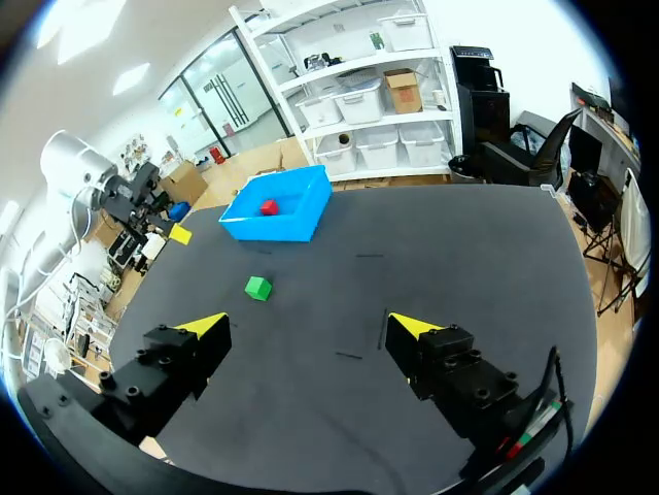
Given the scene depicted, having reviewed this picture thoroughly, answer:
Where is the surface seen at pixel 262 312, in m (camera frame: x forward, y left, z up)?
(0.344, 0.093, -0.121)

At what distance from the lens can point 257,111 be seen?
10.187 feet

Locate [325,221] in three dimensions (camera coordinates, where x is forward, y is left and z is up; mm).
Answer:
(439, -17, 40)

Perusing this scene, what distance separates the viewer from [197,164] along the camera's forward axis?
12.541 ft

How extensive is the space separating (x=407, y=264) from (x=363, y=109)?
1167 mm

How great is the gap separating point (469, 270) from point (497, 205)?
160 millimetres

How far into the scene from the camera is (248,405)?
23.5 cm

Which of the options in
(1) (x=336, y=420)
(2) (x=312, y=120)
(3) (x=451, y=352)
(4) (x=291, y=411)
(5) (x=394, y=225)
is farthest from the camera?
(2) (x=312, y=120)

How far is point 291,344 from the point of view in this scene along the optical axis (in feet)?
0.937

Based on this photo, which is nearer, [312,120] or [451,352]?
[451,352]

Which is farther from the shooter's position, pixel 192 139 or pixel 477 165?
pixel 192 139

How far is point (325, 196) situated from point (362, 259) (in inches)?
7.34

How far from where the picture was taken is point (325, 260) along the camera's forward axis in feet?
1.218

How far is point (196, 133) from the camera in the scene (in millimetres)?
3638

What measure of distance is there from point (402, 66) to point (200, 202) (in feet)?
9.652

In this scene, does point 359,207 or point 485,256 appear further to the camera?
point 359,207

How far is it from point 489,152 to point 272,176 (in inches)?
36.05

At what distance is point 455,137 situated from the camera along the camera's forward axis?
1069mm

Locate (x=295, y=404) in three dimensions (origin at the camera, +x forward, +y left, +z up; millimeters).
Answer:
(222, 29, -211)

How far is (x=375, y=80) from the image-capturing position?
3.588ft

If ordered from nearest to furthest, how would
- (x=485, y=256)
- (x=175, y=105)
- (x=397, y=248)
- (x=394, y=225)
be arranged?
(x=485, y=256), (x=397, y=248), (x=394, y=225), (x=175, y=105)

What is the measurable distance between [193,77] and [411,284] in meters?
4.640

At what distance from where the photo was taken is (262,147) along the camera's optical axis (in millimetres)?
3325
